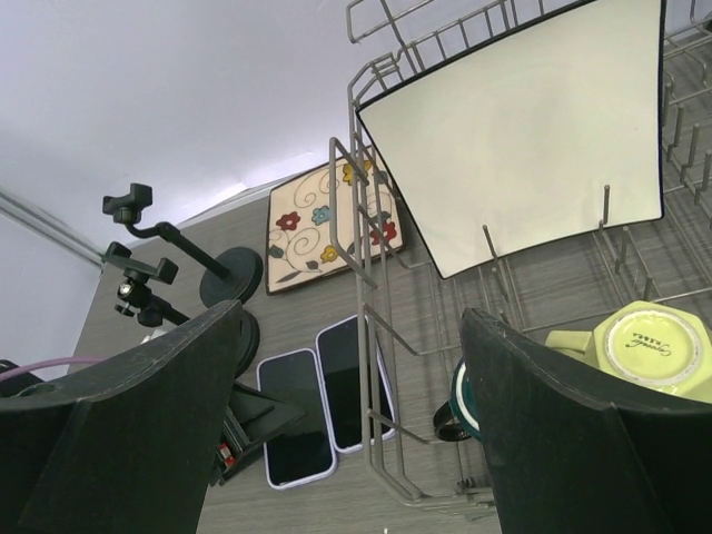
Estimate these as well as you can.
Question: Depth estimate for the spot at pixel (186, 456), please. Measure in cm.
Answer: 10.5 centimeters

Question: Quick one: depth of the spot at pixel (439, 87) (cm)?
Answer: 32.2 centimeters

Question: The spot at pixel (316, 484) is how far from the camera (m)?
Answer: 0.458 meters

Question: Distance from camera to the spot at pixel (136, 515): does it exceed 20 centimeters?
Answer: no

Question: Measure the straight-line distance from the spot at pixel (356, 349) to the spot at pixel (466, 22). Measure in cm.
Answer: 40.2 centimeters

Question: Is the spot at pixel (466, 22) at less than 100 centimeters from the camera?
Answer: yes

